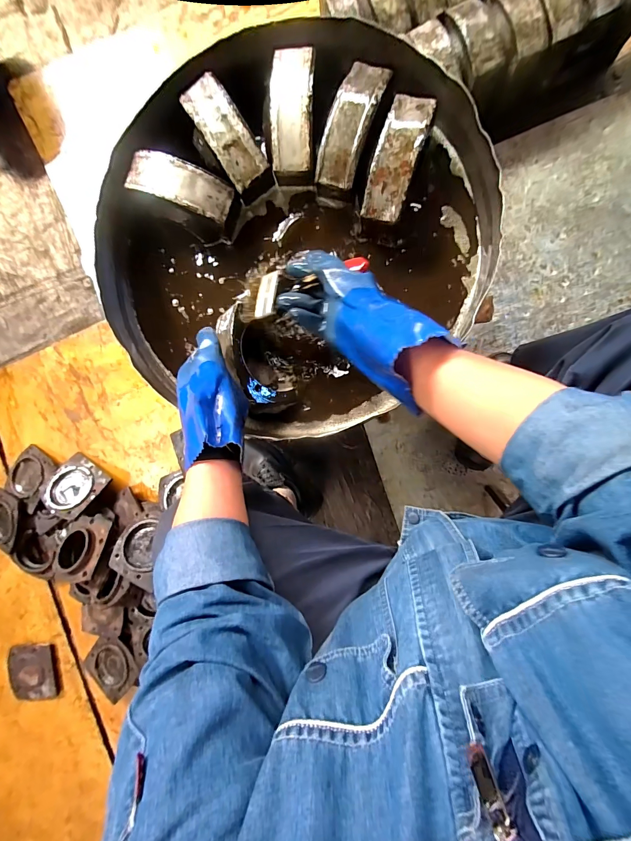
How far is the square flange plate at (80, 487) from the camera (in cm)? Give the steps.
Edge pixels: (95, 463), (50, 514)
Actual span ≈ 19.5 cm
Span in the image = √((95 − 50)² + (514 − 463)²) = 68 px
Focal length ≈ 340 px
Depth = focal length × actual span ÷ span in the image = 340 × 19.5 ÷ 68 = 97.5 cm
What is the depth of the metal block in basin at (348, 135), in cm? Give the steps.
Edge pixels: (372, 66), (327, 190)
Actual span ≈ 19.3 cm
Span in the image = √((372 − 327)² + (190 − 66)²) = 132 px
Depth = focal length × actual span ÷ span in the image = 340 × 19.3 ÷ 132 = 49.7 cm
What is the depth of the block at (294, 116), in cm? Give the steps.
Edge pixels: (292, 48), (289, 185)
Actual span ≈ 20.4 cm
Span in the image = √((292 − 289)² + (185 − 48)²) = 137 px
Depth = focal length × actual span ÷ span in the image = 340 × 20.4 ÷ 137 = 50.6 cm
